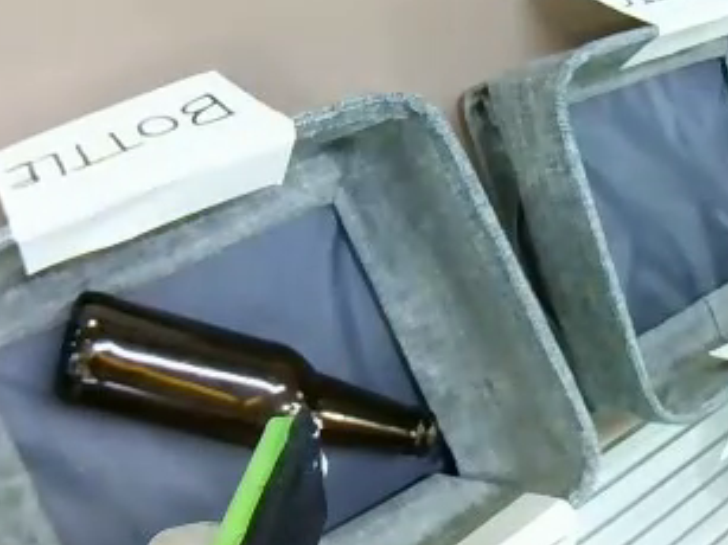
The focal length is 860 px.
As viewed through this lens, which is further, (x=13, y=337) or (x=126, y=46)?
(x=126, y=46)

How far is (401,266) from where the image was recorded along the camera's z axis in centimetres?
47.6

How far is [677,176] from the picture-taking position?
1.878 feet

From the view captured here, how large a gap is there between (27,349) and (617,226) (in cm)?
36.6

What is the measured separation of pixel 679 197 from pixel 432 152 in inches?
9.53

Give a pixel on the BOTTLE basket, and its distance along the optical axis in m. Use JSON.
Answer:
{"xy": [449, 226], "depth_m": 0.437}

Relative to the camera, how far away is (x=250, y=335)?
454 millimetres

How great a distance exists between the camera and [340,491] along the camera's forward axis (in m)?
0.459

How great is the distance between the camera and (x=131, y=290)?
16.89 inches

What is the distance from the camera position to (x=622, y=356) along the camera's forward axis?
45.1cm

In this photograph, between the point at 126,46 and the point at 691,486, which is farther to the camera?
the point at 691,486

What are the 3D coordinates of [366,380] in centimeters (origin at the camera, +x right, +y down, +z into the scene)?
(0.1, 6.0, 47.7)

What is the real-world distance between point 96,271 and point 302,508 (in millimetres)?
315

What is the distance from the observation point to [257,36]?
18.58 inches

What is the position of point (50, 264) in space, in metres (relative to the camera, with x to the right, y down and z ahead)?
(-0.141, -0.003, 0.369)

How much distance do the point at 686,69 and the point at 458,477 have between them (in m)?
0.343

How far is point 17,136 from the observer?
1.365 ft
